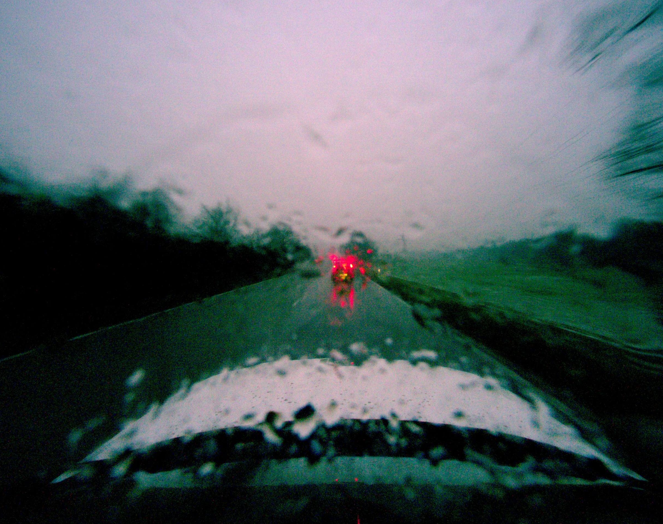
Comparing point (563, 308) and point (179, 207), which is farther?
point (563, 308)

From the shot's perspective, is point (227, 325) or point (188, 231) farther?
point (188, 231)

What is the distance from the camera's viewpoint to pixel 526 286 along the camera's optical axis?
36.5 m

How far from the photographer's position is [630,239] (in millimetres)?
5828

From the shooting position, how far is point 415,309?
26.4ft

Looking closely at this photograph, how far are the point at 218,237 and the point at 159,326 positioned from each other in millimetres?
23589

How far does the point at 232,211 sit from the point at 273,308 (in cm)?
2264

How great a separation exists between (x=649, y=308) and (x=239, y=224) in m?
28.1

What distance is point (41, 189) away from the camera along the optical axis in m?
11.6

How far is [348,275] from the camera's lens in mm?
17607

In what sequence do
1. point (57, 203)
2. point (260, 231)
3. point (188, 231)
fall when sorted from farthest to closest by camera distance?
point (260, 231), point (188, 231), point (57, 203)

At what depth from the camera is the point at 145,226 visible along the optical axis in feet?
53.7

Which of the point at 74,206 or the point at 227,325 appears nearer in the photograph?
the point at 227,325

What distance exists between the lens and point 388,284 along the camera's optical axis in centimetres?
1547

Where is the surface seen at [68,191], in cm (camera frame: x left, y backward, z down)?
(1199, -1239, -320)

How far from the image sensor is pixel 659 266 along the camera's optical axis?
5.17 metres

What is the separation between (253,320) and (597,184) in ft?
29.0

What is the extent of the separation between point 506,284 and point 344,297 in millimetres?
33141

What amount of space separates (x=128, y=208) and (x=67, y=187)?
228 cm

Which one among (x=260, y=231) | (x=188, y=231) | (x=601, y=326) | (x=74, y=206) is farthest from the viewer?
(x=260, y=231)

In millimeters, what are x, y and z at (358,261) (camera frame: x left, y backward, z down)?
(-1795, -17575, -14)

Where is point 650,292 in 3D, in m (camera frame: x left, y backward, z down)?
(-6.24, -5.07, 0.59)

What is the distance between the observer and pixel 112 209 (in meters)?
13.2
